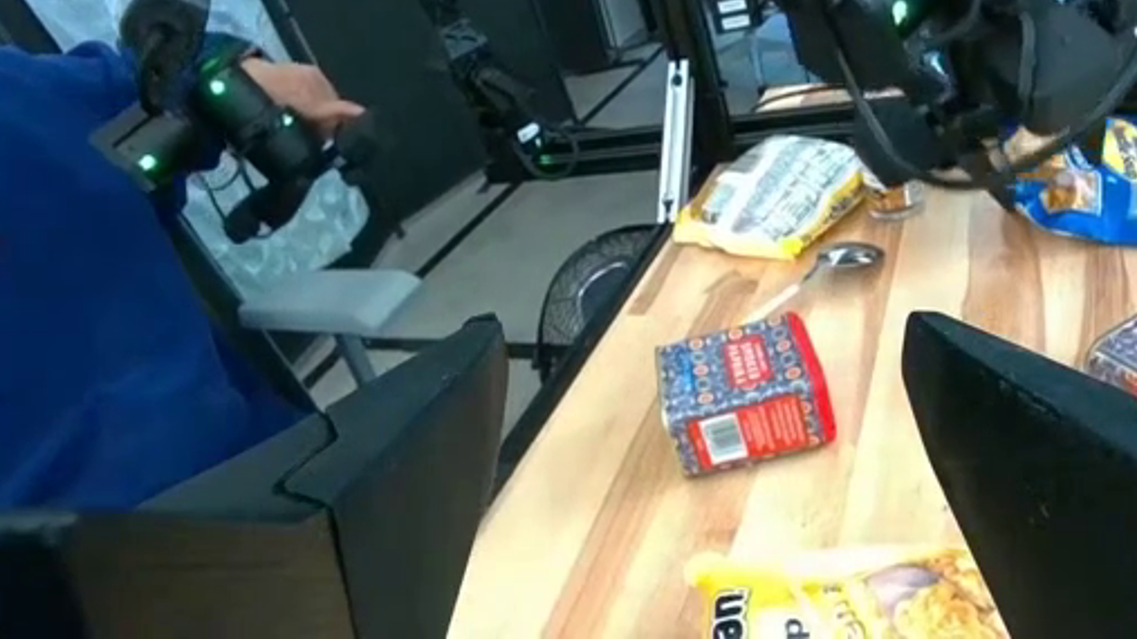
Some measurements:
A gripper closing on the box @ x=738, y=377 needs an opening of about 7.9 cm.
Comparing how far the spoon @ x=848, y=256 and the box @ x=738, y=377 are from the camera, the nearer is the box.
